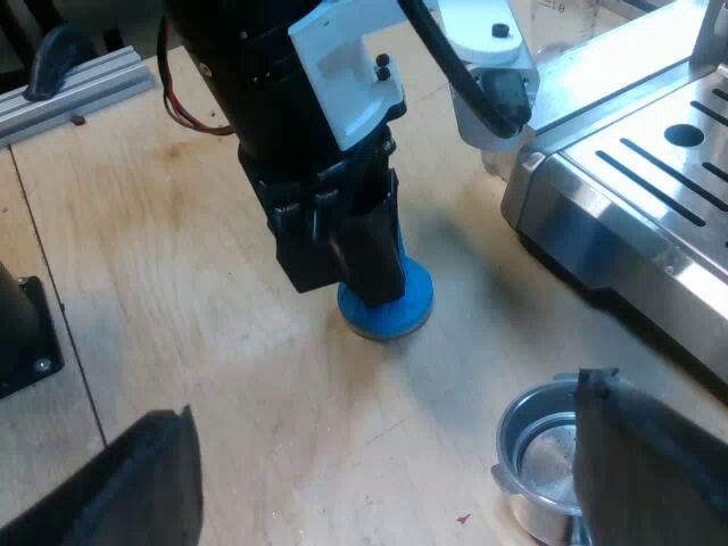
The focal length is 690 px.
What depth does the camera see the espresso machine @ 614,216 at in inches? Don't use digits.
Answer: Twelve inches.
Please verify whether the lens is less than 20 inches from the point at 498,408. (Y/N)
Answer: Y.
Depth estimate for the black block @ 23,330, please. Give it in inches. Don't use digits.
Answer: Fourteen inches.
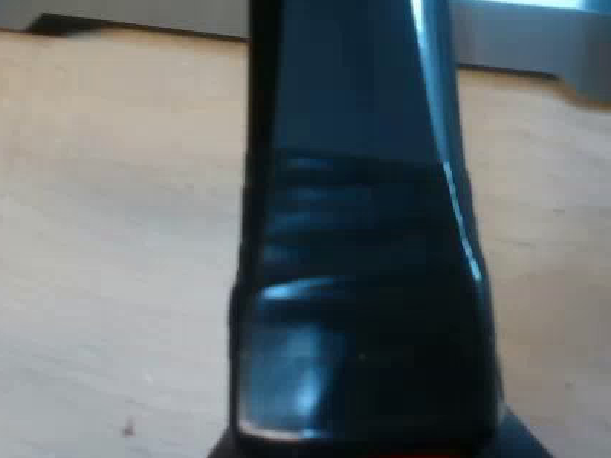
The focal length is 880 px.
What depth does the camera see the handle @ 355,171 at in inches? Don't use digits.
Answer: Three inches.
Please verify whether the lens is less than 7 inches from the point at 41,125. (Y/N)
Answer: N.
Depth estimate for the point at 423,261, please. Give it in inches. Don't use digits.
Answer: Three inches.
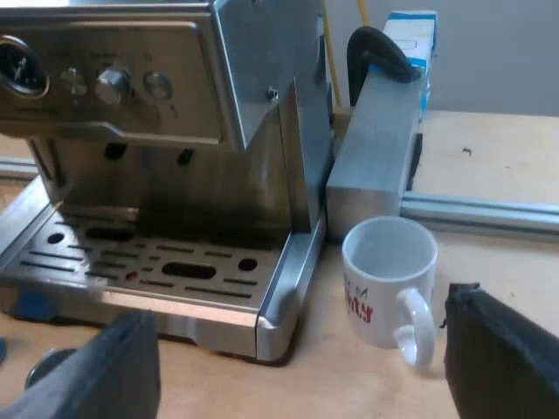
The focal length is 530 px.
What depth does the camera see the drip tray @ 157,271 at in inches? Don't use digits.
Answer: Twenty-one inches.
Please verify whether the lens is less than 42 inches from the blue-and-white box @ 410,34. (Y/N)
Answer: Y.
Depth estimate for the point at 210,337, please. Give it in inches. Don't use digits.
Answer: Nineteen inches.
